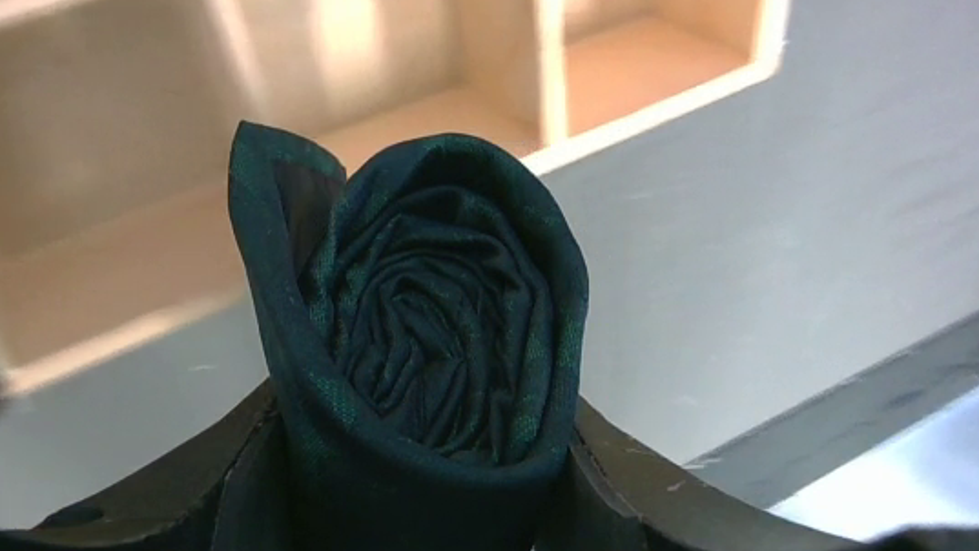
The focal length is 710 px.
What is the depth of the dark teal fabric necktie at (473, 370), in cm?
11.4
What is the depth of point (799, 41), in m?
0.294
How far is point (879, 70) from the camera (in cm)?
32.9
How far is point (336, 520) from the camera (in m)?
0.109
